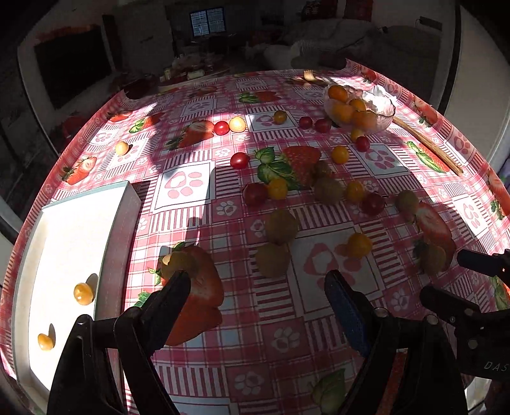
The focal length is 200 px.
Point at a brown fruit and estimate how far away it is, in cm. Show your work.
Position in the image: (273, 258)
Edges: (255, 257), (289, 264)
Apparent size = √((289 - 255)² + (264 - 257)²) = 35 px
Real size ≈ 2.4 cm
Depth = focal length × real size / apparent size = 200 × 2.4 / 35 = 13.7 cm
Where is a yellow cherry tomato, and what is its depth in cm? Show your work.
Position in the image: (277, 188)
Edges: (267, 188), (287, 188)
Apparent size = 287 - 267 = 20 px
Real size ≈ 1.8 cm
Depth = focal length × real size / apparent size = 200 × 1.8 / 20 = 18.0 cm
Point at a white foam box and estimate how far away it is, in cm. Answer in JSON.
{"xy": [89, 235], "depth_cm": 17.0}
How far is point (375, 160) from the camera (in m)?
0.215
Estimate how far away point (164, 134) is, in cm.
29.3
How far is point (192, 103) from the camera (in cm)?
36.6
